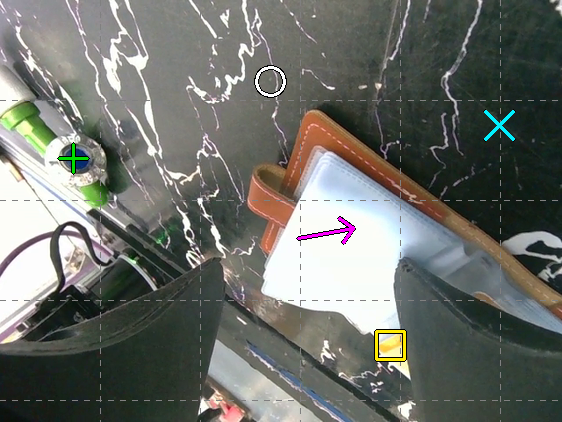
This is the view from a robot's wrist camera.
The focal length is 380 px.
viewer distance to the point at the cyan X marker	0.094 metres
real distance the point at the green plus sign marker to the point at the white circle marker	0.204 metres
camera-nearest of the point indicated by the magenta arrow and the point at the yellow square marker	the point indicated by the magenta arrow
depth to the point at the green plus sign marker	0.283 metres
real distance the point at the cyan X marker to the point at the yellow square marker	0.119 metres
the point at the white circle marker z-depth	0.139 metres
